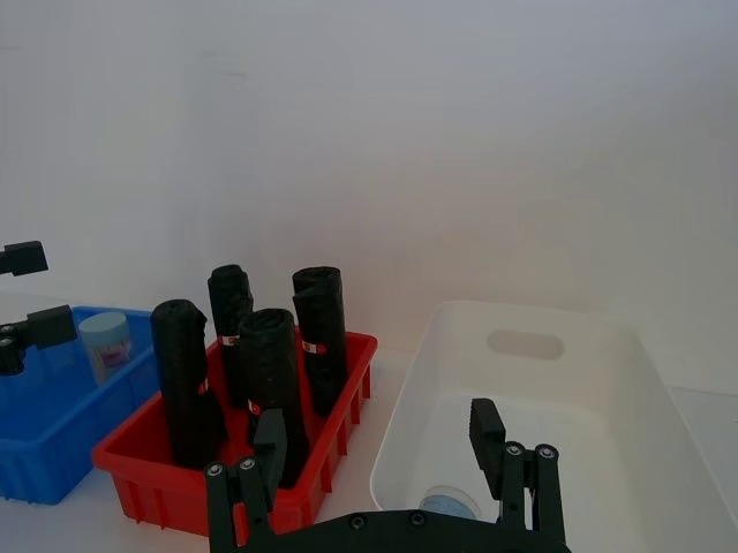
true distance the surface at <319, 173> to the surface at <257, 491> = 462 mm
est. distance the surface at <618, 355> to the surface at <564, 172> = 195 mm
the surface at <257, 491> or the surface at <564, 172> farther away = the surface at <564, 172>
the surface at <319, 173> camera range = 554 mm
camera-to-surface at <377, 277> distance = 587 mm
